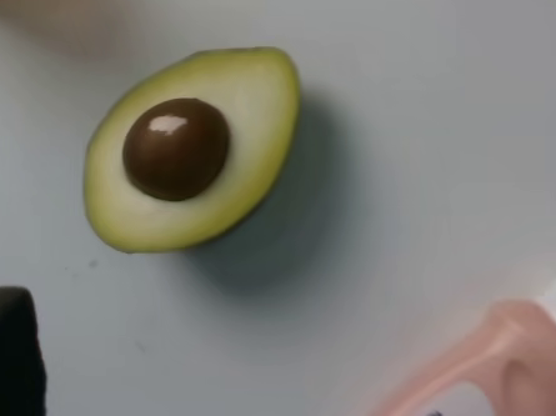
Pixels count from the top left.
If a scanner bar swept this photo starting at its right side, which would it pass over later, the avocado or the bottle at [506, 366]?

the avocado

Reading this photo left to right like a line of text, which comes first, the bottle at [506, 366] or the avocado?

the avocado

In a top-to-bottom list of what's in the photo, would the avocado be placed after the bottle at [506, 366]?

no

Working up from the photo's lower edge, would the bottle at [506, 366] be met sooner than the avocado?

yes

